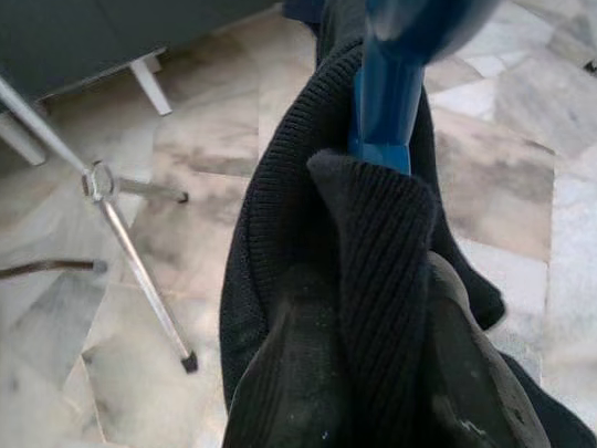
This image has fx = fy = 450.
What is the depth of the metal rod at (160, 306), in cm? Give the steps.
Actual size ≈ 33.6 cm
Edge pixels: (103, 200), (195, 370)
Size in the image = √((195 − 103)² + (370 − 200)²) = 193 px
Distance = focal length × actual size / size in the image = 450 × 33.6 / 193 = 78.3 cm
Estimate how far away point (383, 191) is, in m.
0.061
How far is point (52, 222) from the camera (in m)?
1.102
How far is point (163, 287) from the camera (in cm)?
92.5
